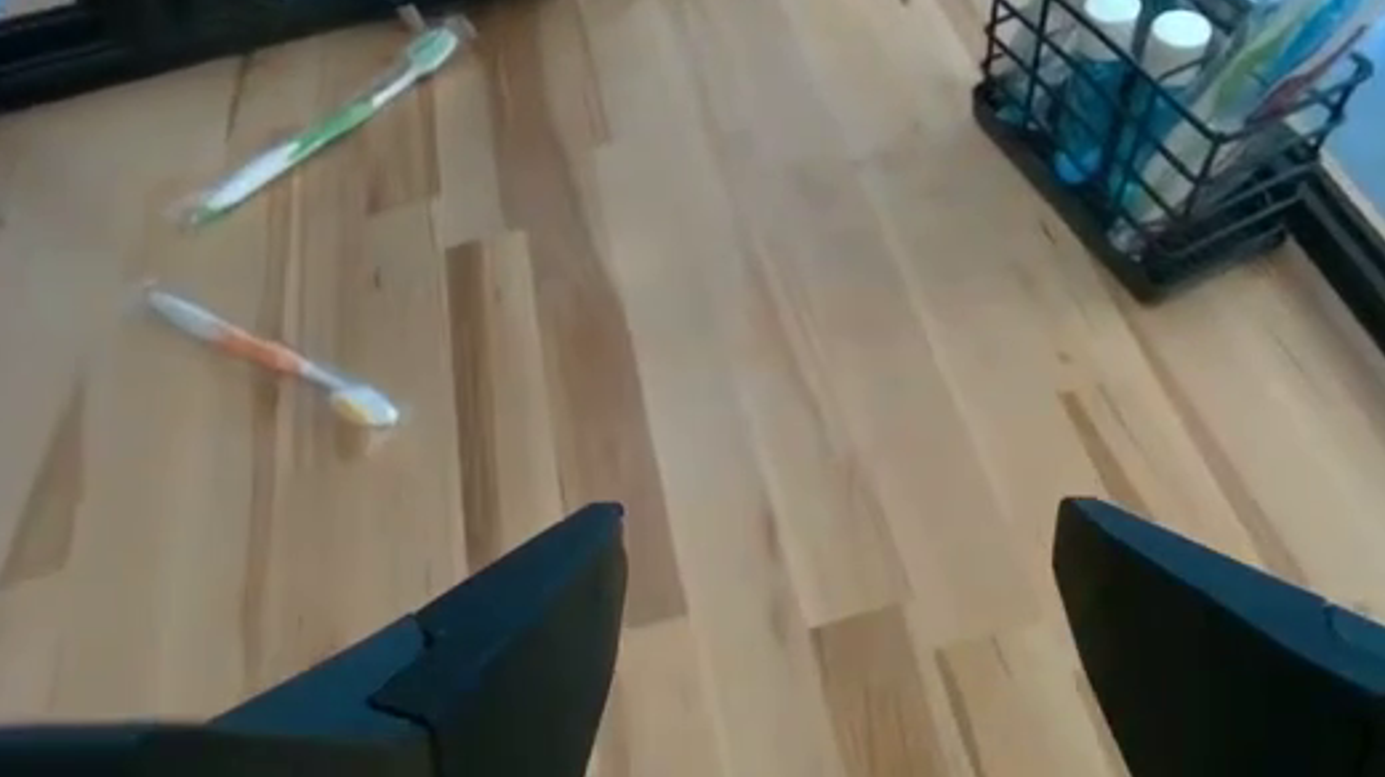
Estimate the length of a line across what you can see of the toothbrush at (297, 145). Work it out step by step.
Real span ≈ 19.6 cm
Endpoints: (187, 224), (456, 32)
Apparent span = sqrt((456 - 187)^2 + (224 - 32)^2) = 330 px
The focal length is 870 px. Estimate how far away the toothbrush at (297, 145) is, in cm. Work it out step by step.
Distance from the camera = focal length * real span / apparent span = 870 * 19.6 / 330 = 51.7 cm
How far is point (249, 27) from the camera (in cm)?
56.5
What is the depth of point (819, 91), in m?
0.50
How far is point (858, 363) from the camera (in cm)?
40.0
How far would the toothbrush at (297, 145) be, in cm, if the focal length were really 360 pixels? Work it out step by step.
Distance from the camera = focal length * real span / apparent span = 360 * 19.6 / 330 = 21.4 cm
